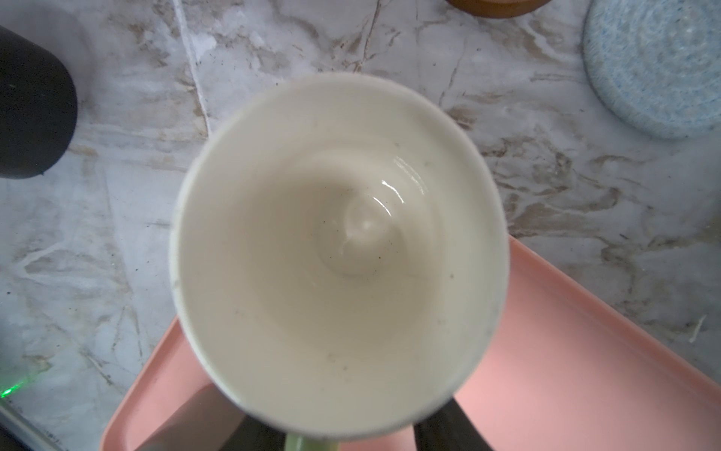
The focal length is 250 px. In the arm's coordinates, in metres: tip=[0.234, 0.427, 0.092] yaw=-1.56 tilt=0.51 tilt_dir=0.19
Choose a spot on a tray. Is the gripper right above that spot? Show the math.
Tray: pixel (574, 382)
Where the gripper would land: (363, 309)
Offset right in the picture ≈ 0.131 m
Offset up in the picture ≈ -0.040 m
Picture right, in the arm's axes = (cos(yaw), sin(yaw)) = (cos(-1.56), sin(-1.56)) = (0.011, -1.000)
Picture up, in the arm's axes = (-sin(yaw), cos(yaw)) = (1.000, 0.011)
Move = offset right × picture right + offset up × picture up = 0.131 × (0.011, -1.000) + (-0.040) × (1.000, 0.011) = (-0.039, -0.131) m
Goal = tip + move = (0.234, 0.427) + (-0.039, -0.131) = (0.195, 0.296) m
Distance to move = √((-0.039)² + (-0.131)²) = 0.137 m
Lined up (within 0.02 m)? 0.137 ≥ 0.02, so no
